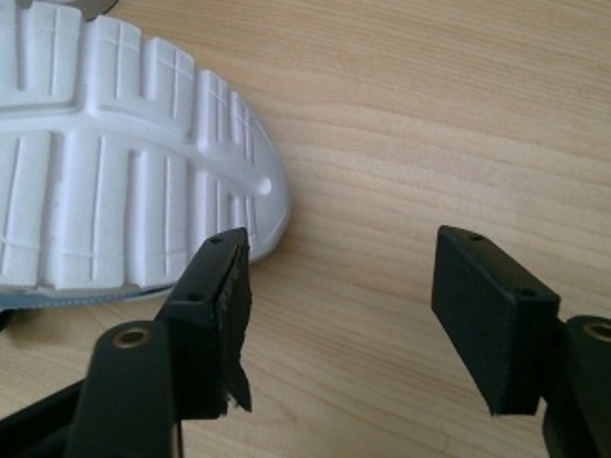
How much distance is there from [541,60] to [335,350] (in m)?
0.15

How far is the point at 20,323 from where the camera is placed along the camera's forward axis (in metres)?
0.18

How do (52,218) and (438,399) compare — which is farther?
(438,399)

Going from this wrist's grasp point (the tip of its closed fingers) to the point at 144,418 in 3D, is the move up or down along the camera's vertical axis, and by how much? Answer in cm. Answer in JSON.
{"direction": "down", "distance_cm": 1.7}

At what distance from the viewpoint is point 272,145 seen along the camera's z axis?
0.15m

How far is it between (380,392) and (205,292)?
10.2 centimetres

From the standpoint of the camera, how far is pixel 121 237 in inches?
4.32

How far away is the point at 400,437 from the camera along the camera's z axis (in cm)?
14.5

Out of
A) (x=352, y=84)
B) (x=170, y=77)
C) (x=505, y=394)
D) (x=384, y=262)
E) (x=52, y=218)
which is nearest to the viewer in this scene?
(x=505, y=394)

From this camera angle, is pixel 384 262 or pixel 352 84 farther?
pixel 352 84

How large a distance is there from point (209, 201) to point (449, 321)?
0.249ft

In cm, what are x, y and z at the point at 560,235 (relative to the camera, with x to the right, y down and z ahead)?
(9.6, 0.2, 15.5)

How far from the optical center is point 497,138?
0.555 feet

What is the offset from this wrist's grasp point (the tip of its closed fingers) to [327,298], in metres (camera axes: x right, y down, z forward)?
(-0.001, 0.021, 0.049)

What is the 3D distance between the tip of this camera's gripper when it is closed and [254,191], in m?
0.04

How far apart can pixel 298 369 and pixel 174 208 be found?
0.08m

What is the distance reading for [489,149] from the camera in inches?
6.63

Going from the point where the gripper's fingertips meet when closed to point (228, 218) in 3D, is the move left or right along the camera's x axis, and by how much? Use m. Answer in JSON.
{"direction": "left", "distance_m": 0.033}

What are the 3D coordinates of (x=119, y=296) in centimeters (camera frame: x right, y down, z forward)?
(-5.5, 2.0, 12.2)

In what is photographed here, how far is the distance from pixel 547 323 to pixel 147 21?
8.81 inches

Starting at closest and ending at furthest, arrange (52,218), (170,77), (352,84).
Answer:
(52,218) → (170,77) → (352,84)

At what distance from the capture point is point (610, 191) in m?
0.16

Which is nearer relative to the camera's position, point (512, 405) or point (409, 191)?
point (512, 405)

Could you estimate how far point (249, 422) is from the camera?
0.15m

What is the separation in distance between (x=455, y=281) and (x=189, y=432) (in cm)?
11.8

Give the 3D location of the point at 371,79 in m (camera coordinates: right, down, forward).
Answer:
(0.029, -0.067, 0.185)

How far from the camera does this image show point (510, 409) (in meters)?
0.07
